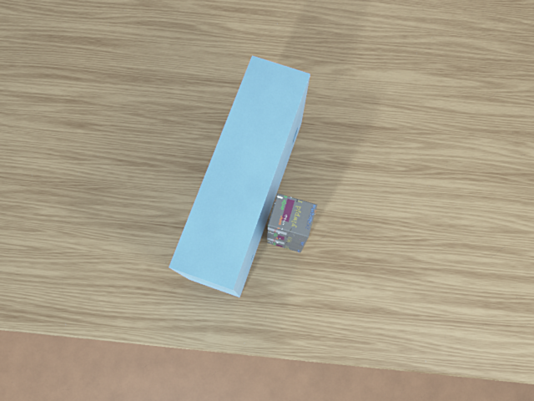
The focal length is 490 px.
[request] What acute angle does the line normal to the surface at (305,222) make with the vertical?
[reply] 0°
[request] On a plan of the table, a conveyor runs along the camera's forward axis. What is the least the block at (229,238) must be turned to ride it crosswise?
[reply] 71°
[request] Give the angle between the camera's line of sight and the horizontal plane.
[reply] 76°
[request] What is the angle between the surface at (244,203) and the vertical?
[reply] 90°
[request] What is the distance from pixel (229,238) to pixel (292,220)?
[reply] 6 cm
